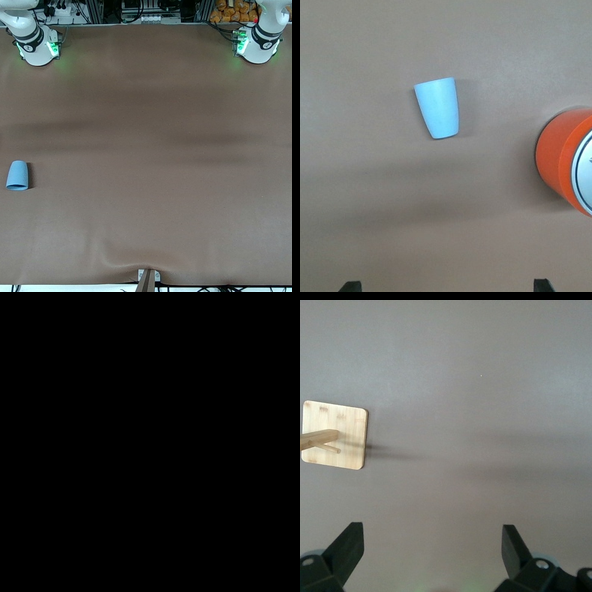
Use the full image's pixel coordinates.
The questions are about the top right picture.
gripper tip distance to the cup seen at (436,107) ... 16.6 inches
